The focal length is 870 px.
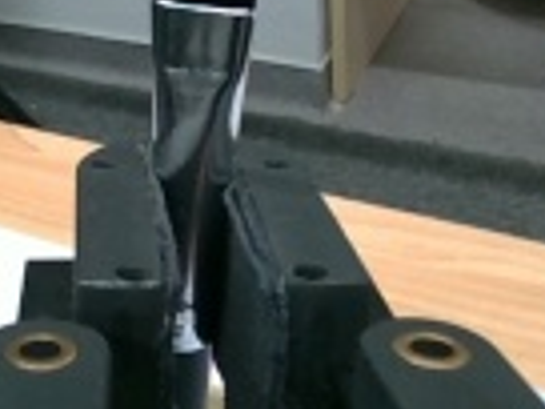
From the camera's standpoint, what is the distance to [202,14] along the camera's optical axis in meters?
0.090

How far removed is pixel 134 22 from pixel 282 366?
1582 millimetres

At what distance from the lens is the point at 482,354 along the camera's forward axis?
0.074 meters

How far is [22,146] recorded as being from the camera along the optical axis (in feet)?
1.547

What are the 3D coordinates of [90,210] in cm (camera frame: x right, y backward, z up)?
(-1.9, -9.0, -0.1)

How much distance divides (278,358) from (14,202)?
373mm

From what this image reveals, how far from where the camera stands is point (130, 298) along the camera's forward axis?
0.078 m

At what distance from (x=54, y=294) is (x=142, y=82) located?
1.606m

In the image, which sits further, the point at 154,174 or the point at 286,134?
the point at 286,134

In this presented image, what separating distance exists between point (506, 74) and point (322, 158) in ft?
1.308

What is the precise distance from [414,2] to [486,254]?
1.553 metres

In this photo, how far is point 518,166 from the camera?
1429 millimetres

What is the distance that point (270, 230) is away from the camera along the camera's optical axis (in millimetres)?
89

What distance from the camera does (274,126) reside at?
1548 mm

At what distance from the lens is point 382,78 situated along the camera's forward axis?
164.8cm

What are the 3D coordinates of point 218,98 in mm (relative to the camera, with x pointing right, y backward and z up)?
(-6, -95, 12)

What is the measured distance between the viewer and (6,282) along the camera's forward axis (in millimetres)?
358

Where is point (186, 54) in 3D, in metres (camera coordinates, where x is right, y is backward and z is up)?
(-0.009, -0.092, 0.016)
